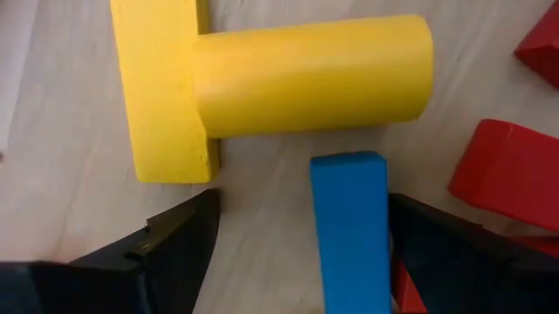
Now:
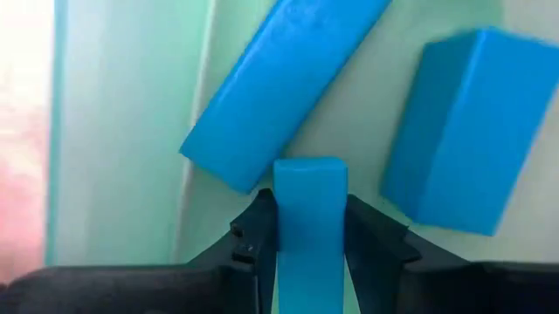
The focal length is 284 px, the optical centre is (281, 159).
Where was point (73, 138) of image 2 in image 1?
out of view
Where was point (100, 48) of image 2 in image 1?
out of view
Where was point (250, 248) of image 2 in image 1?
on the gripper
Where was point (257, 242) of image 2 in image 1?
on the gripper
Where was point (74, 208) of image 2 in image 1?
out of view
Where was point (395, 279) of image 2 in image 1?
on the gripper
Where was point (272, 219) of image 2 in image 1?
on the gripper
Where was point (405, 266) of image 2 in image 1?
on the gripper
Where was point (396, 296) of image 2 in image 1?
on the gripper
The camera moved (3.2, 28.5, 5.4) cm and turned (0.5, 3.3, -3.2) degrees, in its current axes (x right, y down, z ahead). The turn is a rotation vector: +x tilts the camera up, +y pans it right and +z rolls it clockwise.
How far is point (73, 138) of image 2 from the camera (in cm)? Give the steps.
Same point in image 1: out of view, so can't triangulate
Estimated depth ≈ 11.2 cm
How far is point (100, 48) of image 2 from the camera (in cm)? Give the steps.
Same point in image 1: out of view, so can't triangulate
Estimated depth ≈ 10.5 cm
